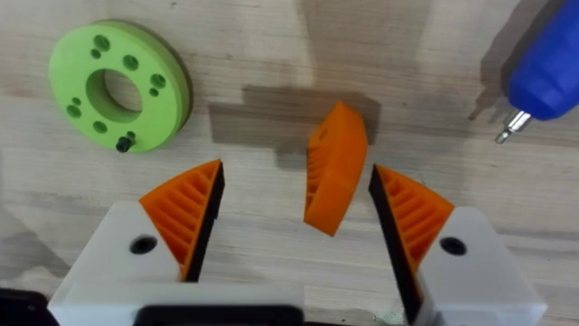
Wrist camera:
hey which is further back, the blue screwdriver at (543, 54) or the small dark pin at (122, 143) The small dark pin
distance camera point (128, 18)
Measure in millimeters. 214 mm
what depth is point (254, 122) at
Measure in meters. 0.247 m
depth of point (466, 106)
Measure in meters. 0.230 m
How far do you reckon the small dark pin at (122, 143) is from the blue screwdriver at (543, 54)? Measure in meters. 0.263 m
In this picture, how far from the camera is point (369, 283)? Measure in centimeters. 33.2 cm
